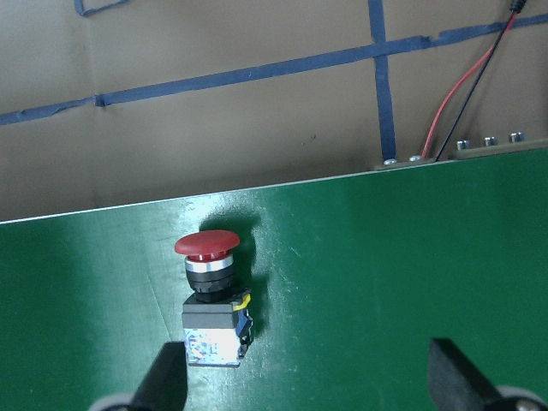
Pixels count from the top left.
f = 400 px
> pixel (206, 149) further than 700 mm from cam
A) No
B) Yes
A) No
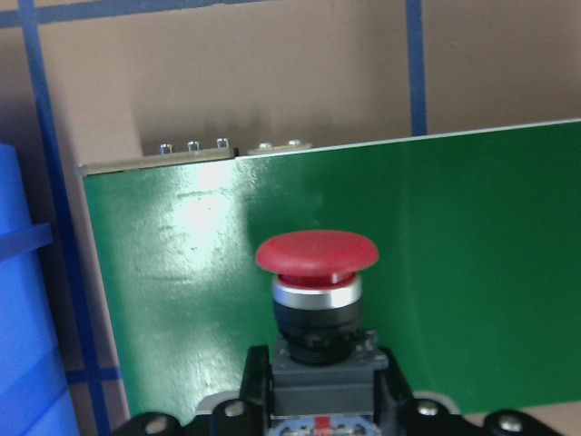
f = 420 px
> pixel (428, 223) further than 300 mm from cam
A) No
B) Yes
A) No
